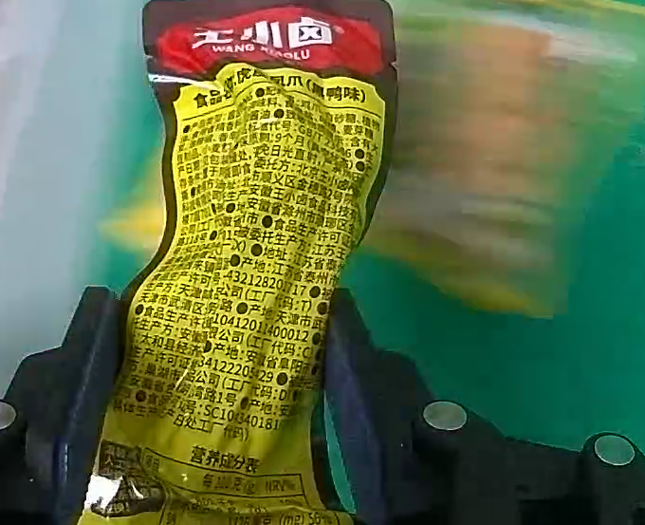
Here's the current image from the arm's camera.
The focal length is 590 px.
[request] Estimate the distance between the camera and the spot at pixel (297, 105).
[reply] approximately 12.8 centimeters
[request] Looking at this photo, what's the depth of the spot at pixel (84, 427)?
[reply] approximately 8.4 centimeters
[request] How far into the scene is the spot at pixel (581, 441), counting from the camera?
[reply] approximately 22.6 centimeters
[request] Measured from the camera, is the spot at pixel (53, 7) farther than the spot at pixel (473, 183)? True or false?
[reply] true
